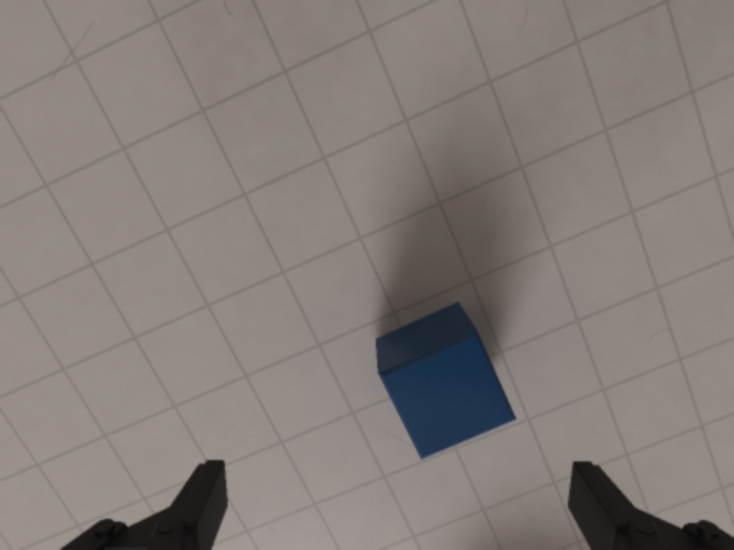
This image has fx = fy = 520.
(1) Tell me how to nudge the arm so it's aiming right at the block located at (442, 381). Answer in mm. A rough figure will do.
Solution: To aim the arm at the block located at (442, 381), jog it 15 millimeters to the right and 23 millimeters up.
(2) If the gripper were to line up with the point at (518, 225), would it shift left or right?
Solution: To reach the point at (518, 225), the hand has to go right.
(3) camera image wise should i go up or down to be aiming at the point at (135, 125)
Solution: To point straight at the point at (135, 125), the robot's hand shifts in its camera picture up.
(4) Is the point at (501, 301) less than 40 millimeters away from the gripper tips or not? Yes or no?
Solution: no
